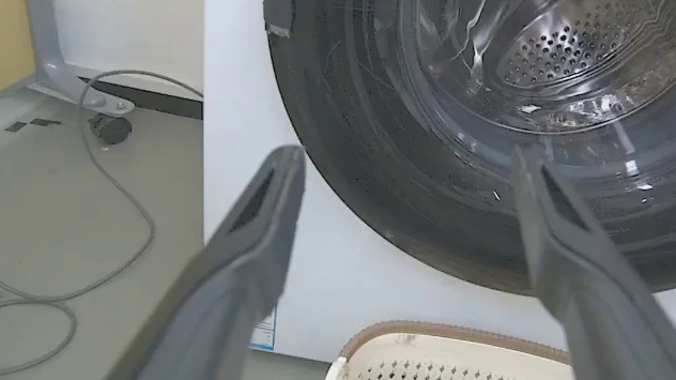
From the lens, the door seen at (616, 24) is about 42.0 cm away.
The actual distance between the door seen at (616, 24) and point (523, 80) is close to 9.6 cm.
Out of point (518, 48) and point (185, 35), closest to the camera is point (518, 48).
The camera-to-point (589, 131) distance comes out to 47.3 cm.
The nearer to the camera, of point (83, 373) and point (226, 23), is point (226, 23).
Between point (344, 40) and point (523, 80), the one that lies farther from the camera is point (523, 80).
